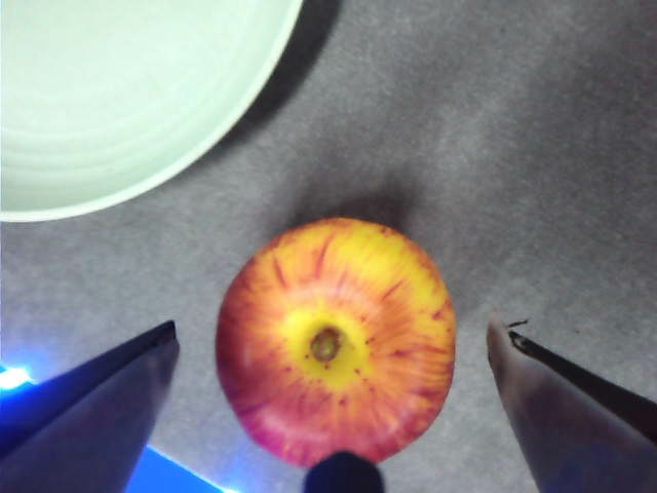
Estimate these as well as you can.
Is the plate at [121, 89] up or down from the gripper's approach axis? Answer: You'd move up.
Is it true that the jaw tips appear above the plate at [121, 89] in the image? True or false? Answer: False.
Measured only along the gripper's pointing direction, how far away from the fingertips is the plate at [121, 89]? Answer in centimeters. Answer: 6.4 cm from the fingertips.
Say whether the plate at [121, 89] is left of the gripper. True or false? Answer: true
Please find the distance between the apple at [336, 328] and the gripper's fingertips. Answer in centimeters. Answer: Distance is 1.7 cm.
